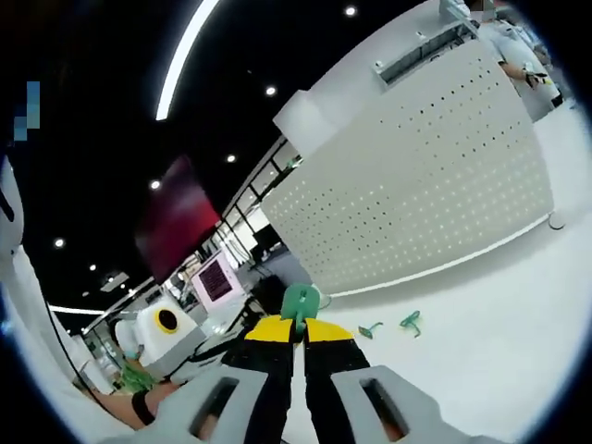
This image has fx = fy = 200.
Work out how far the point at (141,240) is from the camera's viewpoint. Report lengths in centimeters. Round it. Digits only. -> 79
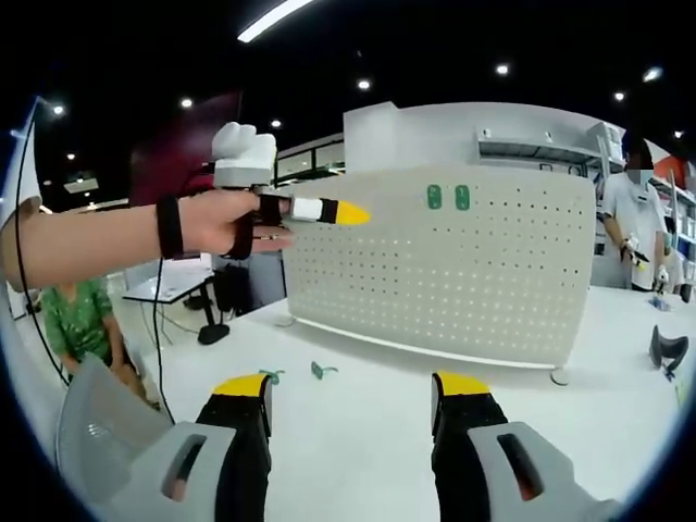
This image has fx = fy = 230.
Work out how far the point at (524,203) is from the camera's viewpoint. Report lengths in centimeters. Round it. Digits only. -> 29
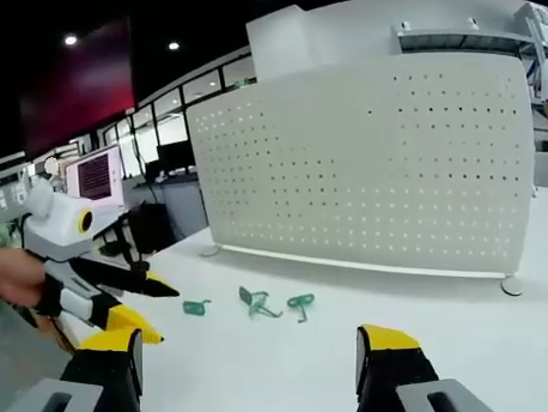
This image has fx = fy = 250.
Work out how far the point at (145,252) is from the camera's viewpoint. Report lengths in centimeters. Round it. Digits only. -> 257
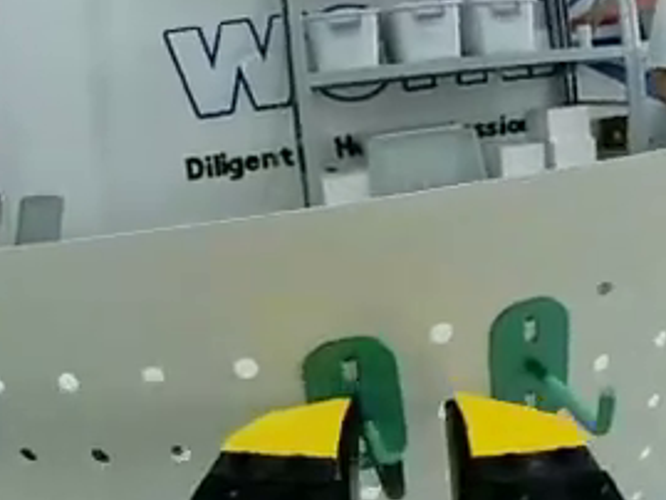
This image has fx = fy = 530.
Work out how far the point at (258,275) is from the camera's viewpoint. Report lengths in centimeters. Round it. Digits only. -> 13
